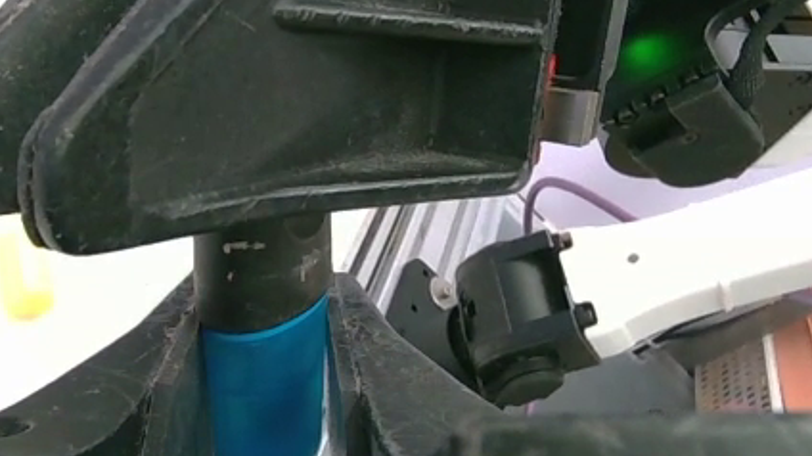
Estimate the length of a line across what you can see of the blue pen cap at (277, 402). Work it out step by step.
Real size ≈ 1.2 cm
Endpoints: (211, 410), (322, 398)
Size in the image = √((322 − 211)² + (410 − 398)²) = 112 px
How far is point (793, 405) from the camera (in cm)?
66.2
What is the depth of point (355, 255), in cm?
56.2
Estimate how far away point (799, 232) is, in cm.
36.9
